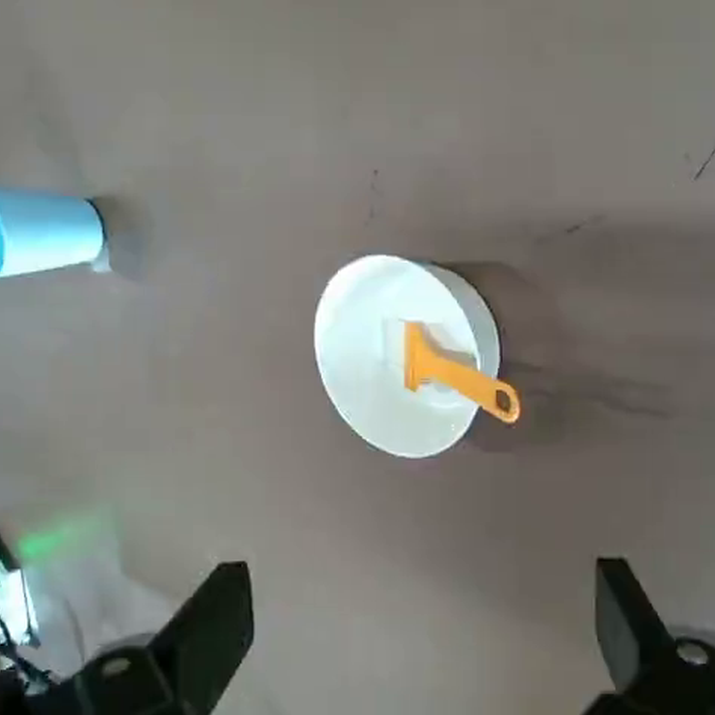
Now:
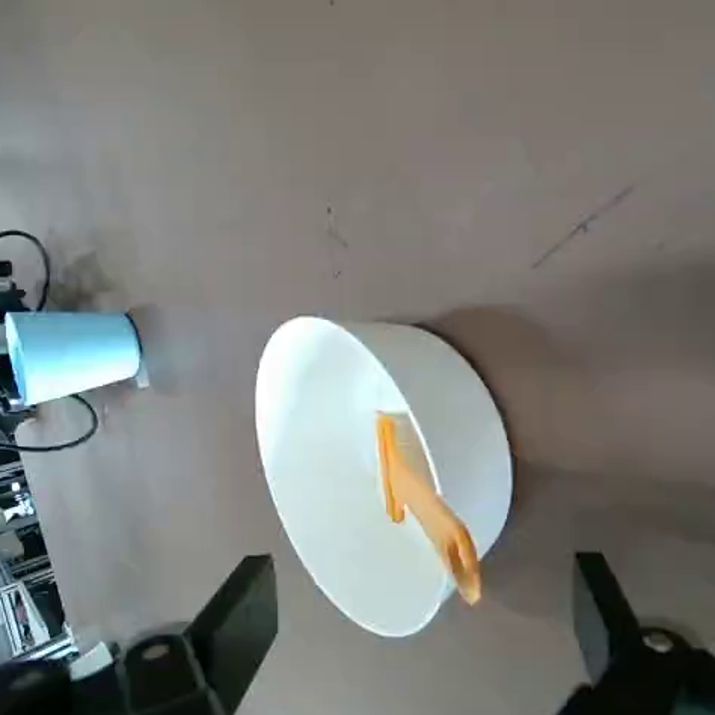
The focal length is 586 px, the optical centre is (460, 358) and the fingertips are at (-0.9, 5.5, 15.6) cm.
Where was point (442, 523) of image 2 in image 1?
[490, 385]
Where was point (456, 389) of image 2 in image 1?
[480, 312]
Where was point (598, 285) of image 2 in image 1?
[576, 264]
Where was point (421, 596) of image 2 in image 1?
[435, 436]
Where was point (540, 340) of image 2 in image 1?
[533, 289]
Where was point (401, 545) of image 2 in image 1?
[415, 405]
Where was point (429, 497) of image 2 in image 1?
[468, 370]
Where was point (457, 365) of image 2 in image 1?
[478, 298]
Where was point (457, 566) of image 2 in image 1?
[501, 407]
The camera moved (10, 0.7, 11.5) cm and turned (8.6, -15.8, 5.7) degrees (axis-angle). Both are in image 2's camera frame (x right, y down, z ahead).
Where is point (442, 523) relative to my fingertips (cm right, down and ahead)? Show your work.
Match in image 1: (490, 385)
Lens distortion: small
Corrected for the turn = (490, 385) rotated by (-8.6, 15.8, -5.7) degrees = (668, 467)
Disparity in x = 668 - 442 = 226 px
Pixels from centre = 668 - 460 = 208 px
Depth = (focal length * move right - pixels from centre * move ahead) / disparity = (586 * 10 - 208 * 11.5) / 226 = (5860 - 2392) / 226 = 3468 / 226 = 15.3 cm
Right of the camera = (x - centre x) * depth / focal length = (442 - 460) * 15.3 / 586 = -0.5 cm
Down from the camera = (y - centre y) * depth / focal length = (523 - 358) * 15.3 / 586 = 4.3 cm
Offset = (right, down, depth) - fingertips = (-0.5, 4.3, 15.3) - (-0.9, 5.5, 15.6) = (0.4, -1.2, -0.3) cm
Would the fingertips close on that exact spot? maybe
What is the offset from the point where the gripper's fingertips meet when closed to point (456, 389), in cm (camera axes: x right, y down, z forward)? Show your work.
Match in image 1: (480, 312)
Lens distortion: small
Corrected for the turn = (480, 312) rotated by (-8.6, 15.8, -5.7) degrees = (647, 390)
Disparity in x = 647 - 456 = 191 px
Pixels from centre = 647 - 460 = 187 px
Depth = (focal length * move right - pixels from centre * move ahead) / disparity = (586 * 10 - 187 * 11.5) / 191 = (5860 - 2150.5) / 191 = 3709.5 / 191 = 19.4 cm
Right of the camera = (x - centre x) * depth / focal length = (456 - 460) * 19.4 / 586 = -0.1 cm
Down from the camera = (y - centre y) * depth / focal length = (389 - 358) * 19.4 / 586 = 1.0 cm
Offset = (right, down, depth) - fingertips = (-0.1, 1.0, 19.4) - (-0.9, 5.5, 15.6) = (0.8, -4.5, 3.8) cm
Would the fingertips close on that exact spot? no
